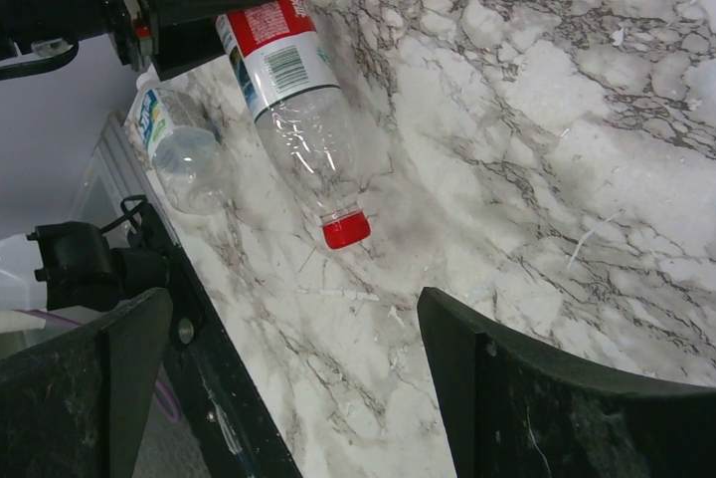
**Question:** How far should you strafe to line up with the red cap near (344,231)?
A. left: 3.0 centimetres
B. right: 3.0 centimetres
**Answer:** B.

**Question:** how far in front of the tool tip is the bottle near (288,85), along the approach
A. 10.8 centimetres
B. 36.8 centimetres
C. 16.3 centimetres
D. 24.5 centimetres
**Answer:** C.

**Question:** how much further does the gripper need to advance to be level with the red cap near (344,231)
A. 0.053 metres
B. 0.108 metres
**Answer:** B.

